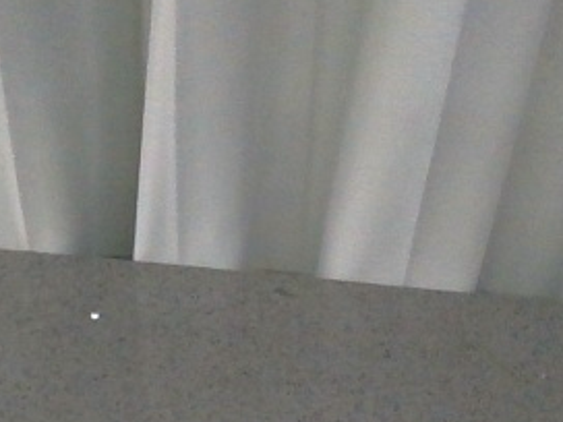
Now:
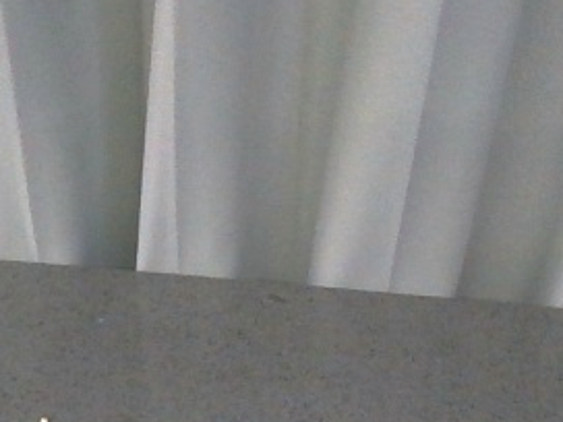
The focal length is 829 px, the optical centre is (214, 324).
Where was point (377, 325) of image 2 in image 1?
[392, 324]
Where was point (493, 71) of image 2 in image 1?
[524, 49]
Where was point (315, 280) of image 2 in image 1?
[325, 272]
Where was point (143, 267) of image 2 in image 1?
[141, 257]
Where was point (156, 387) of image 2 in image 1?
[153, 393]
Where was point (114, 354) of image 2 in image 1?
[109, 355]
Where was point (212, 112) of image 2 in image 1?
[216, 92]
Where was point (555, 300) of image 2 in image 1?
out of view
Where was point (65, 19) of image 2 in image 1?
out of view
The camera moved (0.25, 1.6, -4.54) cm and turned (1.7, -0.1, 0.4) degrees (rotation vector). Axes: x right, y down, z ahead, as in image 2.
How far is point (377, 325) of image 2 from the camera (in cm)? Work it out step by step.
Same point in image 1: (392, 324)
Lens distortion: small
With the camera's turn undone = (392, 324) rotated by (-1.7, 0.1, -0.4) degrees = (394, 347)
Shift in y = 347 - 325 = 22 px
Pixels from centre = 347 - 324 = 23 px
Depth = (focal length * move down - pixels from centre * move ahead) / shift = (829 * 1.6 - 23 * (-4.54)) / 22 = (1326.4 - (-104.42)) / 22 = 1430.82 / 22 = 65.0 cm
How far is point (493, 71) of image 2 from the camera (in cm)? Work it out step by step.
Same point in image 1: (524, 49)
Lens distortion: small
With the camera's turn undone = (524, 49) rotated by (-1.7, 0.1, -0.4) degrees = (521, 74)
Shift in x = 521 - 493 = 28 px
Pixels from centre = 521 - 214 = 307 px
Depth = (focal length * move right - pixels from centre * move ahead) / shift = (829 * 0.25 - 307 * (-4.54)) / 28 = (207.25 - (-1393.78)) / 28 = 1601.03 / 28 = 57.2 cm
